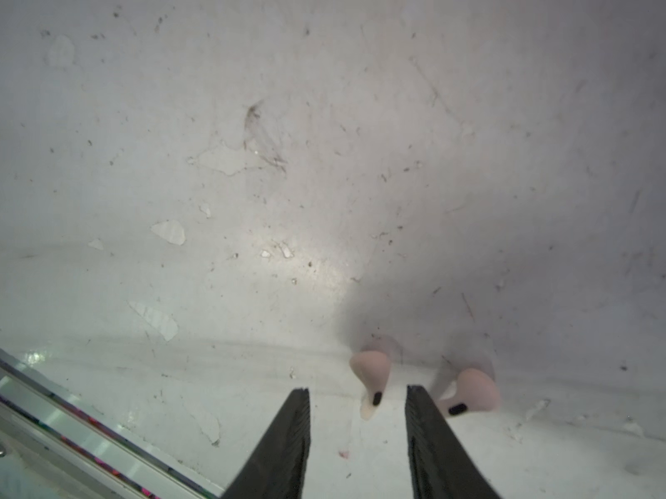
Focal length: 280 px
Looking at the spot at (304,275) and the spot at (569,25), what sits nearer the lens is the spot at (569,25).
Comparing the spot at (383,399) and the spot at (426,468), the smaller distance from the camera belongs to the spot at (426,468).
In camera coordinates, the spot at (185,268) has a depth of 14 centimeters.
A string stretched from the spot at (304,275) to the spot at (185,268) would measure 6 centimeters.
The camera is separated from the spot at (385,46) by 9 centimeters.
The depth of the spot at (593,42) is 7 centimeters.
